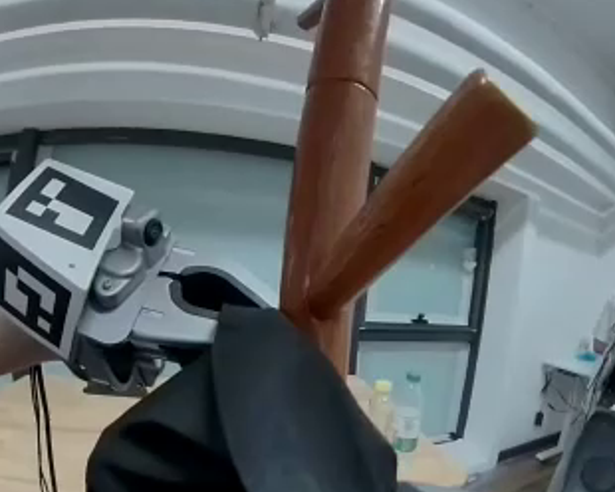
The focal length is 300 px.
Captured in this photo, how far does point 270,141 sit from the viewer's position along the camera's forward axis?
1544mm

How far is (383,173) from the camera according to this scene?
1.628 m

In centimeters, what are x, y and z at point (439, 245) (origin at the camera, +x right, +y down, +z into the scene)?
(80.1, -3.5, 175.9)

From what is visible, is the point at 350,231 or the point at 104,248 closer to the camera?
the point at 350,231

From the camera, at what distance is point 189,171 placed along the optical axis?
1.523 m

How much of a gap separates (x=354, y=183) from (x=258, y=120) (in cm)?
132.6

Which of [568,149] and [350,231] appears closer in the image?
[350,231]

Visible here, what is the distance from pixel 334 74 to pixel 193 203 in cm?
150.1

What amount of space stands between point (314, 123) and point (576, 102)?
5.053ft

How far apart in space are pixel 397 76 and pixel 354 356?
1342mm

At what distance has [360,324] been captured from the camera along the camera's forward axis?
1.542 meters

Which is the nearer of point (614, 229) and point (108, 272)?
point (108, 272)

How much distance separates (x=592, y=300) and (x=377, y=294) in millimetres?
1831

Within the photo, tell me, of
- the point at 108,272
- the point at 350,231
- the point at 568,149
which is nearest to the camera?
the point at 350,231

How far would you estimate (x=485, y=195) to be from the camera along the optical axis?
1.713 meters

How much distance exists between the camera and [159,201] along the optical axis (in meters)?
1.484

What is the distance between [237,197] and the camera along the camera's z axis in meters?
1.559

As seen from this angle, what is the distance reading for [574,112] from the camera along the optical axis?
1.015 m

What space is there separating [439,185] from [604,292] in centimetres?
273.8

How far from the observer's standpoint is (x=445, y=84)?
1.152 meters

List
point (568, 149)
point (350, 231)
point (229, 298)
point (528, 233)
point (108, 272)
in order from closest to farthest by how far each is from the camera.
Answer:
1. point (350, 231)
2. point (108, 272)
3. point (229, 298)
4. point (568, 149)
5. point (528, 233)

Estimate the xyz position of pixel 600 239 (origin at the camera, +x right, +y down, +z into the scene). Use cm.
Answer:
(227.6, -23.1, 175.0)

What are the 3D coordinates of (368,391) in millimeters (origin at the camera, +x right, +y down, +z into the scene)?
(216, 545, 1019)
